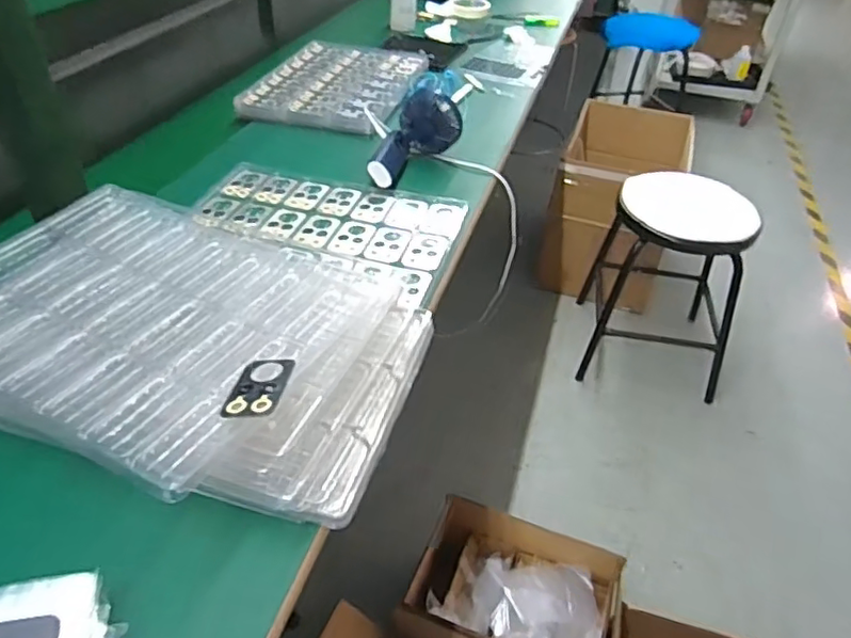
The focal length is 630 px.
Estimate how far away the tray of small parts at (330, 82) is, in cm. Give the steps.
Edges: (234, 110), (428, 61)
True size ≈ 33.7 cm
Size in pixels = √((428 − 234)² + (110 − 61)²) = 200 px
Distance from the camera = focal length × true size / size in pixels = 630 × 33.7 / 200 = 106.2 cm
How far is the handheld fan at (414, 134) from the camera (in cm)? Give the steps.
Edges: (367, 173), (456, 103)
True size ≈ 15.3 cm
Size in pixels = √((456 − 367)² + (173 − 103)²) = 113 px
Distance from the camera = focal length × true size / size in pixels = 630 × 15.3 / 113 = 85.3 cm
